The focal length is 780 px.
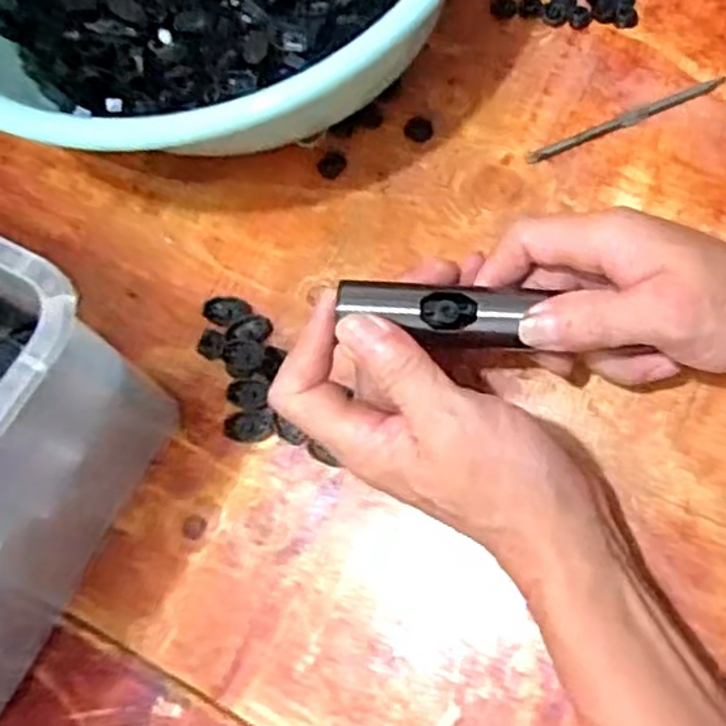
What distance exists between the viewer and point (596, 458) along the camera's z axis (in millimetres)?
359

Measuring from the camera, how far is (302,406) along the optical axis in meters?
0.320

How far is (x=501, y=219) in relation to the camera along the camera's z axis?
401mm

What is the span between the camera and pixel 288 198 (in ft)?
1.438

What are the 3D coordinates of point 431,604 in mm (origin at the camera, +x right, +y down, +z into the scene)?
(35, 105, 367)

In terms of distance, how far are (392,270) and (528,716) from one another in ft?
0.702

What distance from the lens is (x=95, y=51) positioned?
0.458m

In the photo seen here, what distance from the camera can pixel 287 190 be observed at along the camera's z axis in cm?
44.0

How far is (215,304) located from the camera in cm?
42.8

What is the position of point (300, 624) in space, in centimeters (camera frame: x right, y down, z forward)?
(-2.1, 11.3, 38.3)

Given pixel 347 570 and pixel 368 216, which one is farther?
pixel 368 216

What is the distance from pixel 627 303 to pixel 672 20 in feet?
0.715

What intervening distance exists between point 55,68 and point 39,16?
0.036m

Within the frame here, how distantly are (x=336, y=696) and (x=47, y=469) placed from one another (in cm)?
15.1

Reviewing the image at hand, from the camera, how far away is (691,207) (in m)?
0.374

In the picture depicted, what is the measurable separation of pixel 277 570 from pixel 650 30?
34.3cm

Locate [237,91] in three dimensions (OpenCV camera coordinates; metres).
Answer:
(-0.064, -0.150, 0.438)

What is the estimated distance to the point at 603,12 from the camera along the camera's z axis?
1.345ft

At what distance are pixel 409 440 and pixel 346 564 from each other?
0.101m
